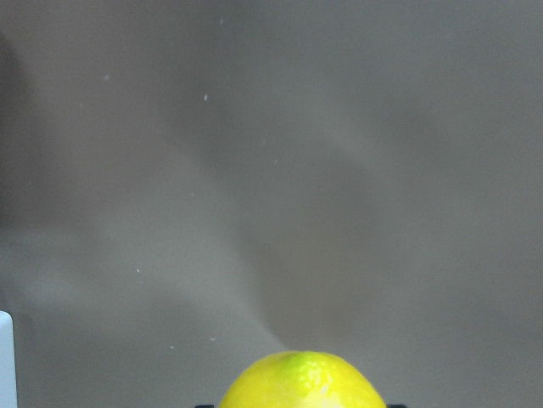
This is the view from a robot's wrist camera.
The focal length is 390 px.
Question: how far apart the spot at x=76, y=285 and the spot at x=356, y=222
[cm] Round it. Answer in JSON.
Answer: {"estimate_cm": 14}

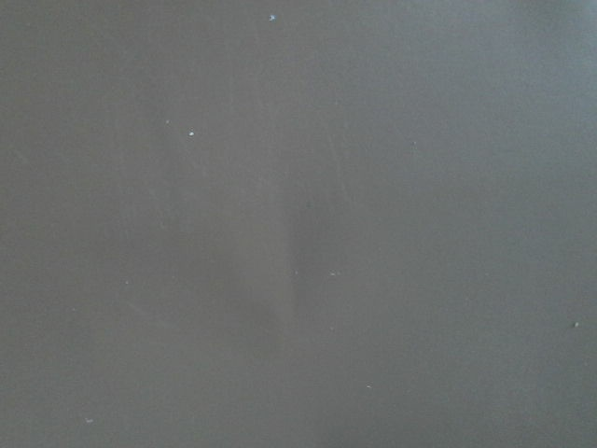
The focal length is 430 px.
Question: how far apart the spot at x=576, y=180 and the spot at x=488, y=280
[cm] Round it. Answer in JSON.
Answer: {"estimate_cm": 7}

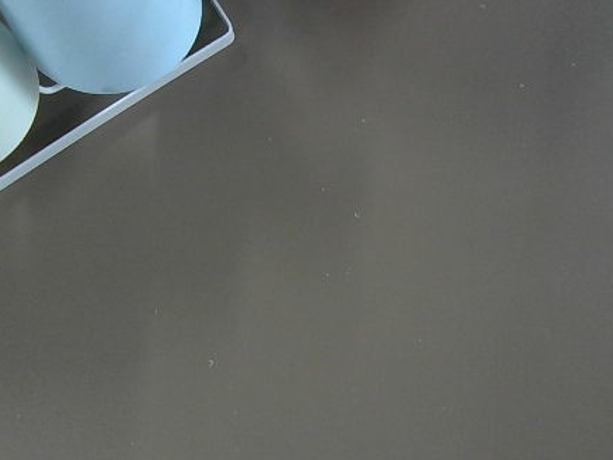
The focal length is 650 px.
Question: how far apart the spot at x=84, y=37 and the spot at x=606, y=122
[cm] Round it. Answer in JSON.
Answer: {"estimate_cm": 28}

